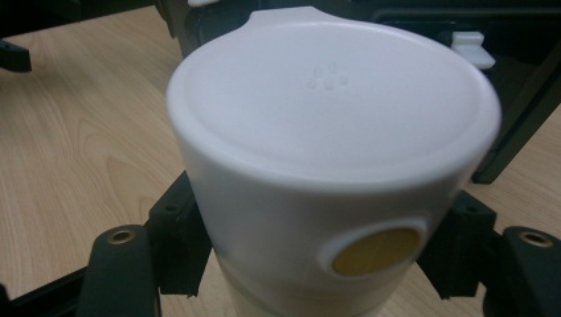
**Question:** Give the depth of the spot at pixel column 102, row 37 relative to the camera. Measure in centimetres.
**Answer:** 38.0 cm

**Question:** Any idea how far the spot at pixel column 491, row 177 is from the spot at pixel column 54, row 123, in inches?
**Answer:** 13.5 in

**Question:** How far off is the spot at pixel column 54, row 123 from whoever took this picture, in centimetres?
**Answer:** 24.6 cm

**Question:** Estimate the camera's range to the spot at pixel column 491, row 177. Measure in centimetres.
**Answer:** 18.9 cm

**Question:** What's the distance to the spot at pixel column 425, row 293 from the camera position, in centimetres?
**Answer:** 14.4 cm

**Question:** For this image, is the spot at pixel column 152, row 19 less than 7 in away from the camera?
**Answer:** no

